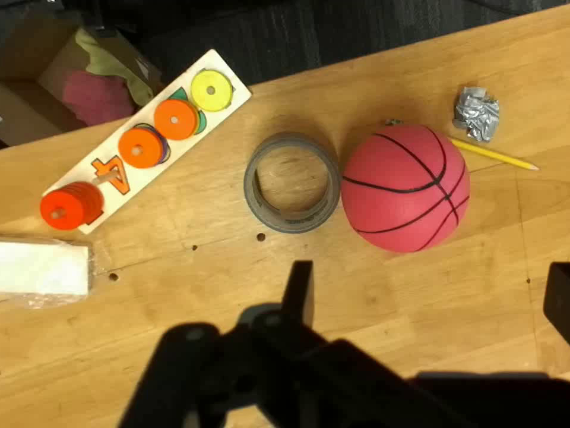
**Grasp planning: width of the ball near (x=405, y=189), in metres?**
0.110 m.

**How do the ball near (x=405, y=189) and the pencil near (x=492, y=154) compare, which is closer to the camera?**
The ball.

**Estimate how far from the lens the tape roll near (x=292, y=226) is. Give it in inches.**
16.9 in.

